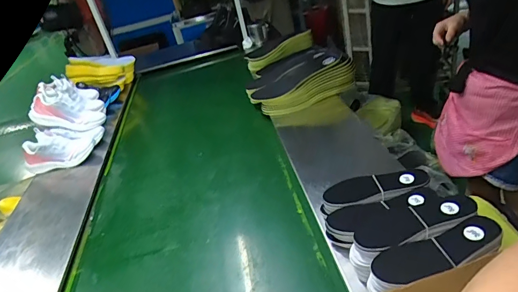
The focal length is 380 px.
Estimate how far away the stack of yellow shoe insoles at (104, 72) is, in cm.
175.2
